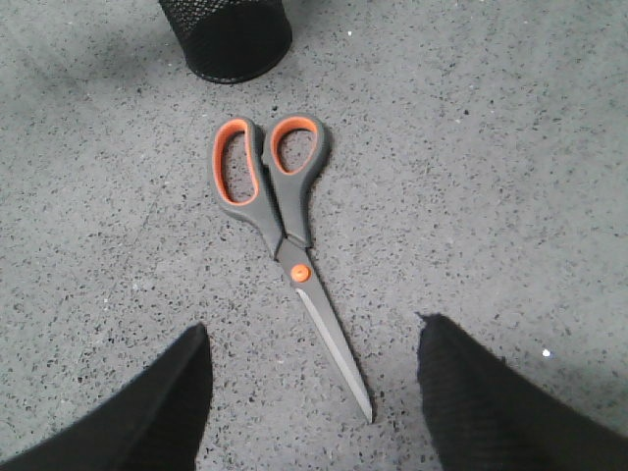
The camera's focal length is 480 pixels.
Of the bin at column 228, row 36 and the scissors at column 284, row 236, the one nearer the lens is the scissors.
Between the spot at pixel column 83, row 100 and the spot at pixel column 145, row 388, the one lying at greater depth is the spot at pixel column 83, row 100.
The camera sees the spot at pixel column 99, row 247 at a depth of 29.7 centimetres.
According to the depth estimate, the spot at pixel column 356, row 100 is 32.1 centimetres from the camera.
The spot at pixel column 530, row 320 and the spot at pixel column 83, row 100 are 34.0 centimetres apart.
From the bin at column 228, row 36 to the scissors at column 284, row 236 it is 15.5 centimetres.
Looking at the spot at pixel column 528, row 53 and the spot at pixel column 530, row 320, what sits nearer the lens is the spot at pixel column 530, row 320.
